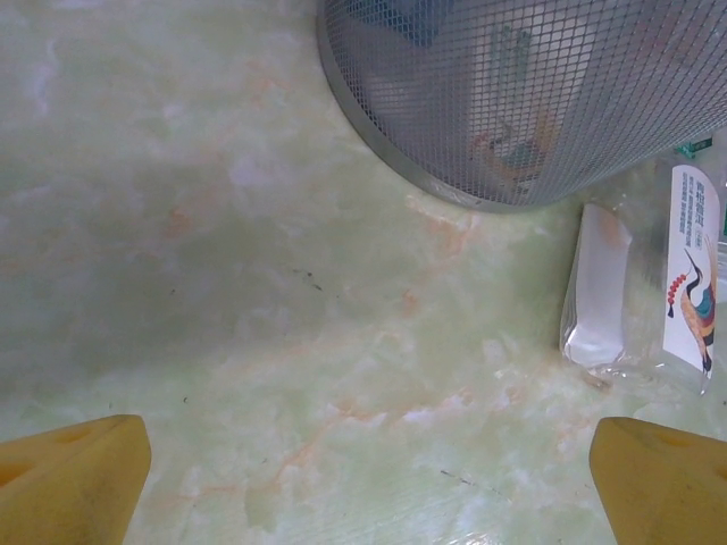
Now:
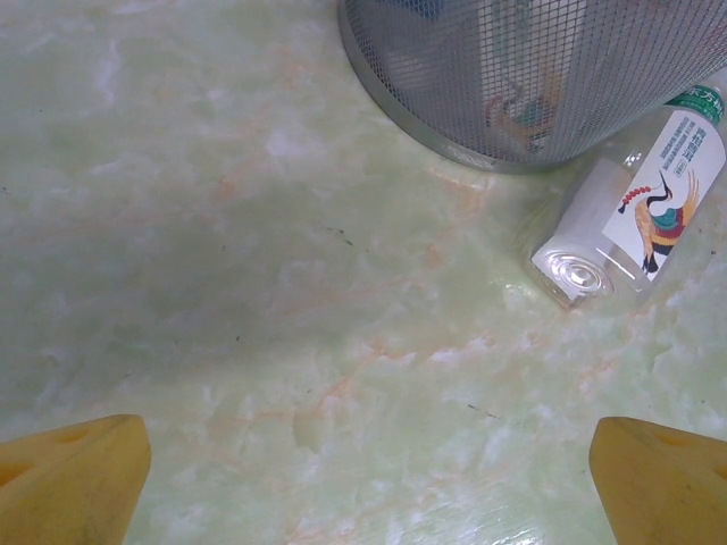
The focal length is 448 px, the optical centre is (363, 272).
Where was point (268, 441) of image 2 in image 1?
[215, 520]
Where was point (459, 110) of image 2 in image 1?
[445, 146]
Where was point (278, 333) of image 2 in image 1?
[233, 392]
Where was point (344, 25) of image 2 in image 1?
[323, 40]
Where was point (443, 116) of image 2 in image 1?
[427, 150]
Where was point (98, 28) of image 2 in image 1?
[31, 24]
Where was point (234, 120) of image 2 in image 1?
[192, 142]
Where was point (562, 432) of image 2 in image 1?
[539, 497]
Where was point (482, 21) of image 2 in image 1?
[478, 55]
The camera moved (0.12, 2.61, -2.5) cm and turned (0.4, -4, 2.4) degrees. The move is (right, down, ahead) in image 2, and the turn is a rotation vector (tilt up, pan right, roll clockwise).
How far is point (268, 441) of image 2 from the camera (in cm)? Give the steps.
In image 1: (215, 520)
Lens distortion: small
Corrected for the turn = (215, 520) rotated by (-0.4, 4, -2.4) degrees = (259, 524)
Shift in y = 524 − 441 = 83 px
Pixels from centre = 524 − 272 = 252 px
Depth = (focal length × move down − pixels from centre × move ahead) / shift = (448 × 2.61 − 252 × (-2.5)) / 83 = (1169.28 − (-630)) / 83 = 1799.28 / 83 = 21.7 cm
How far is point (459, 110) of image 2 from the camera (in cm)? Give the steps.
In image 1: (445, 146)
Lens distortion: small
Corrected for the turn = (445, 146) rotated by (-0.4, 4, -2.4) degrees = (472, 143)
Shift in y = 143 − 110 = 33 px
Pixels from centre = 143 − 272 = -129 px
Depth = (focal length × move down − pixels from centre × move ahead) / shift = (448 × 2.61 − (-129) × (-2.5)) / 33 = (1169.28 − 322.5) / 33 = 846.78 / 33 = 25.7 cm
